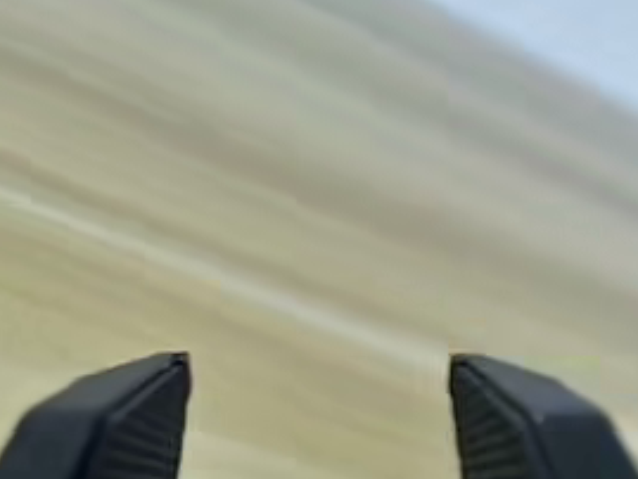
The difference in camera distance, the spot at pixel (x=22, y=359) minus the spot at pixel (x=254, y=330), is -4.3 cm.
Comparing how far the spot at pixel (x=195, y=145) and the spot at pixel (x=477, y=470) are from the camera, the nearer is the spot at pixel (x=477, y=470).
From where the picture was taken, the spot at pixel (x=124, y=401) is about 7.6 cm away.
